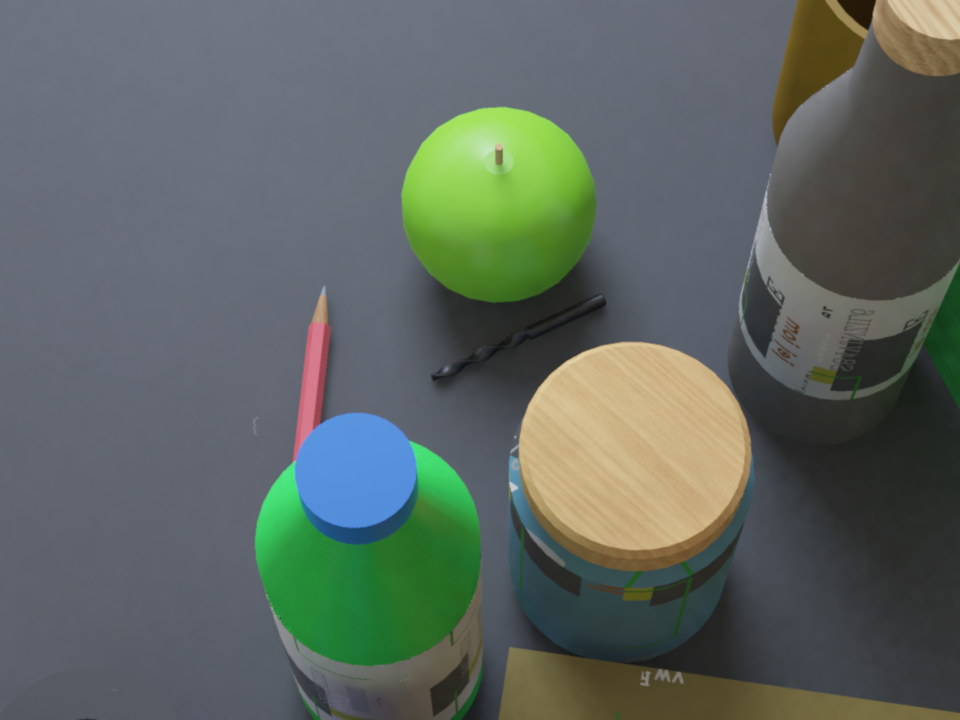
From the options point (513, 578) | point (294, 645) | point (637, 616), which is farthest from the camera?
point (513, 578)

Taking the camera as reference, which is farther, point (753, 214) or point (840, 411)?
point (753, 214)

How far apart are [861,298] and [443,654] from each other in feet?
0.510

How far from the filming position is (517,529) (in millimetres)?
632

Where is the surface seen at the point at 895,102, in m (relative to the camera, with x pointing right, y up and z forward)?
(0.105, 0.065, 0.543)

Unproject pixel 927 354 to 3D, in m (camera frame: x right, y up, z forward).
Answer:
(0.152, 0.002, 0.731)

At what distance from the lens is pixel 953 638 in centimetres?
69.2

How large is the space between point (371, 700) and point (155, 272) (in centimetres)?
19.9

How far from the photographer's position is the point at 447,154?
0.699 m

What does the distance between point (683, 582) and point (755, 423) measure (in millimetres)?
120

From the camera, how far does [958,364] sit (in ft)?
2.322

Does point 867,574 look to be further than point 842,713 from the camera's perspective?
Yes

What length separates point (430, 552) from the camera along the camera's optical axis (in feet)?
1.819

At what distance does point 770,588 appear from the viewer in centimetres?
69.9

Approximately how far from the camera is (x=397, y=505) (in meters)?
0.524

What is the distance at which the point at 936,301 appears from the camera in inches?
24.98

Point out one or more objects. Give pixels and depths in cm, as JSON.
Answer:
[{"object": "bottle", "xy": [374, 575], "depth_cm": 54.8}]

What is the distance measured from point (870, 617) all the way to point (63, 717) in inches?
10.16
